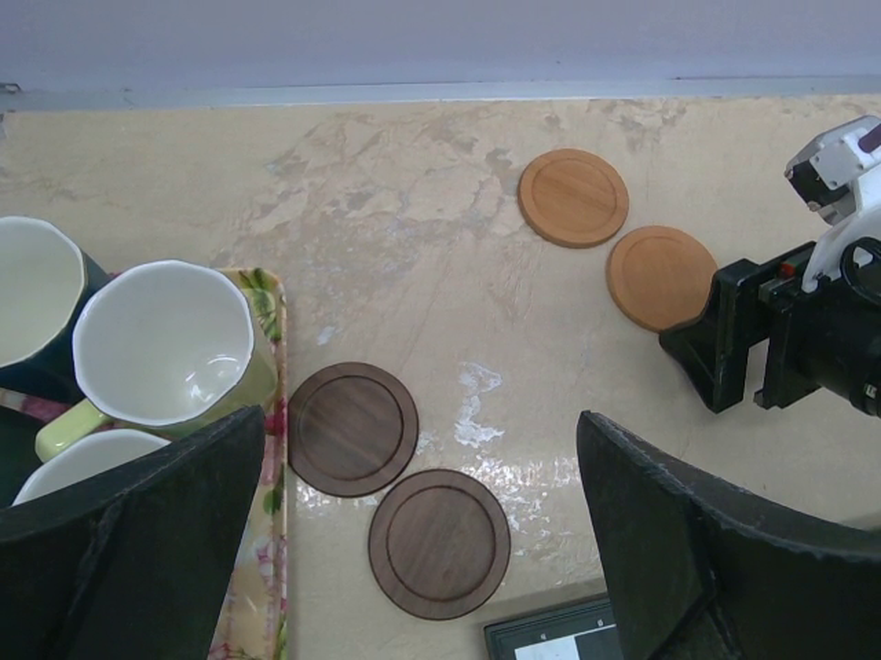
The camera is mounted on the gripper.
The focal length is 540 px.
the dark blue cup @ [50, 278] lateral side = left
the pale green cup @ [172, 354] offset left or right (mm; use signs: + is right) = -155
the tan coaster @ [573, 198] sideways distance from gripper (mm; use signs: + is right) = 110
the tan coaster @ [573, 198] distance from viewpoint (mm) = 430
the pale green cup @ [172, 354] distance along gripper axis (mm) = 123
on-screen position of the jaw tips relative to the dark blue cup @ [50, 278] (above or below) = below
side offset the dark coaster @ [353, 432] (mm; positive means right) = -55
